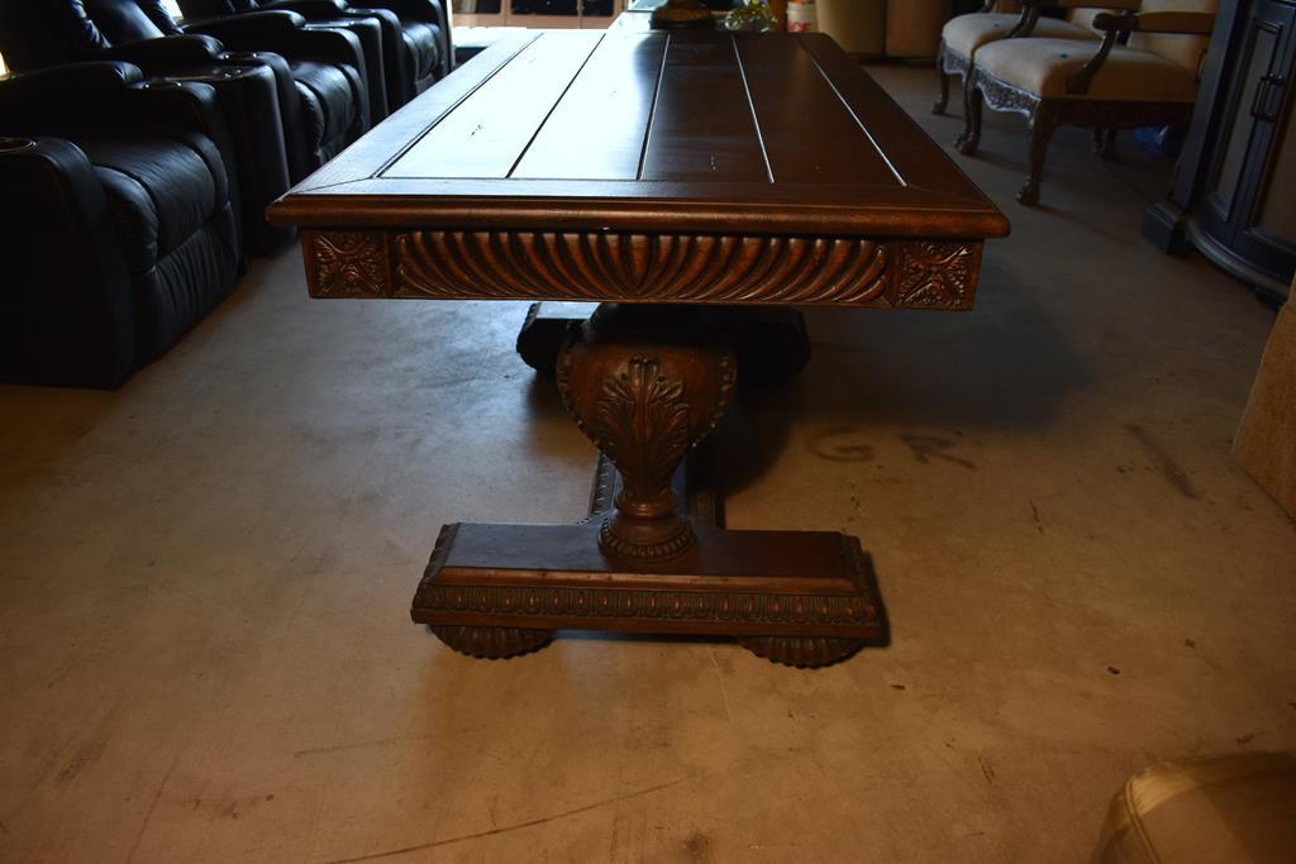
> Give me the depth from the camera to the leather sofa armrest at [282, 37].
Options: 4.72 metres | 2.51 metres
4.72 metres
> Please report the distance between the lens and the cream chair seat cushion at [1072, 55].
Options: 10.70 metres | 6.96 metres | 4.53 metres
4.53 metres
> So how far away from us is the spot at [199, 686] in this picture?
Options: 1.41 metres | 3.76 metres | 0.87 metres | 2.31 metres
2.31 metres
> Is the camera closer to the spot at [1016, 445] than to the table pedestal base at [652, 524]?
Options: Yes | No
No
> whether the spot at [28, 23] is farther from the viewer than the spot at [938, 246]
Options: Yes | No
Yes
